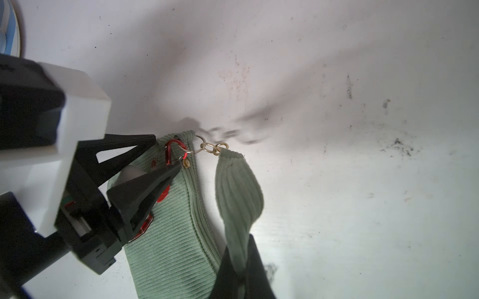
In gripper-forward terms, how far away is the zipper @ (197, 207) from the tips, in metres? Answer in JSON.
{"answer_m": 0.092}

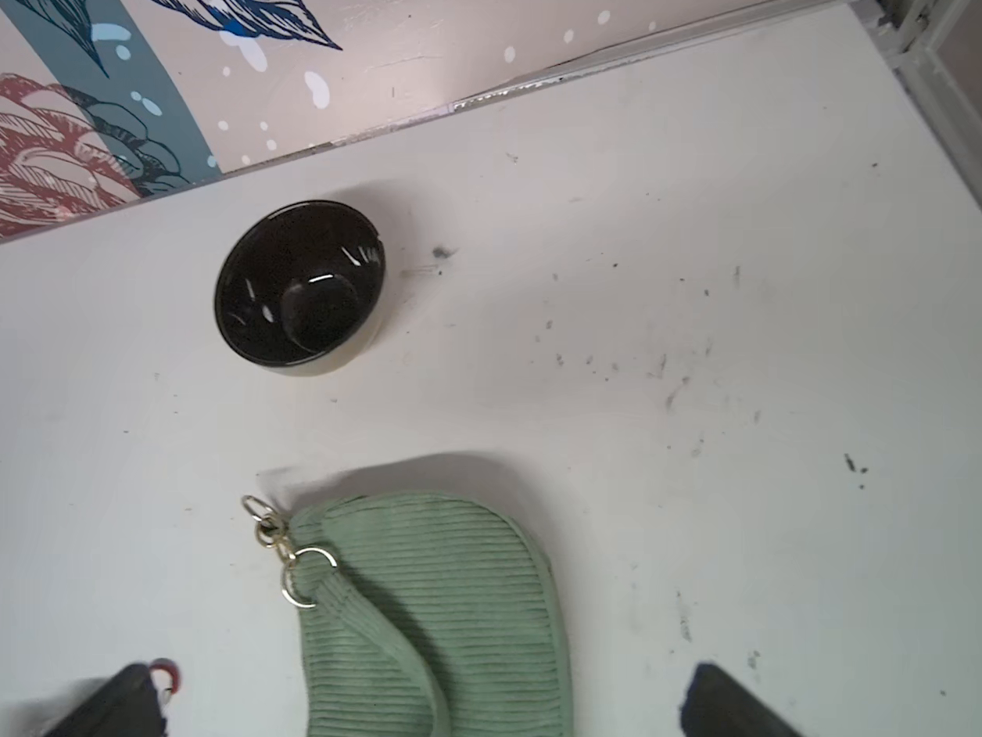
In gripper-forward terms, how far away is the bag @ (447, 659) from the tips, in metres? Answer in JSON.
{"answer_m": 0.131}

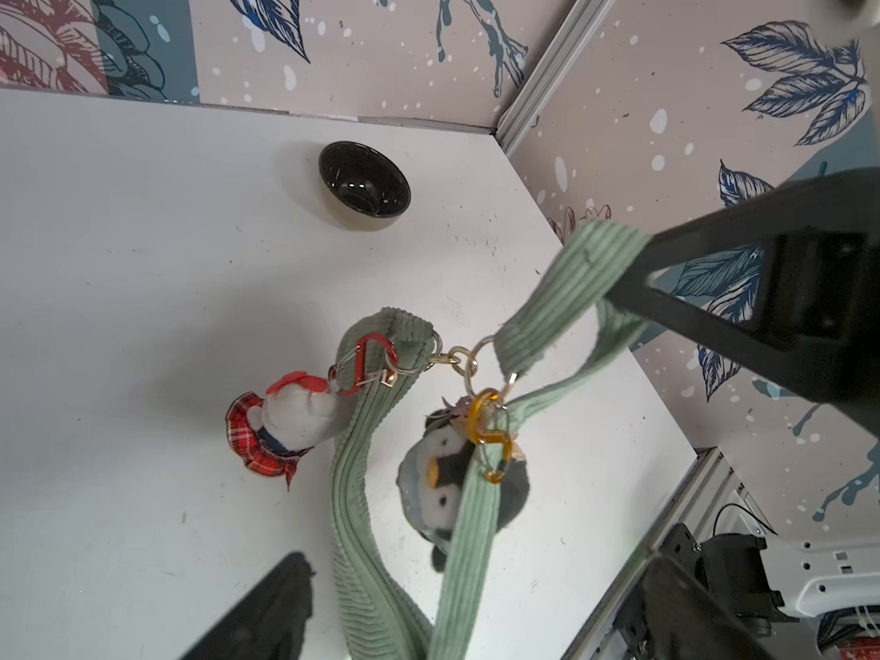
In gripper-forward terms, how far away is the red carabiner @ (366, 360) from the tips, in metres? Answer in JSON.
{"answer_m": 0.135}

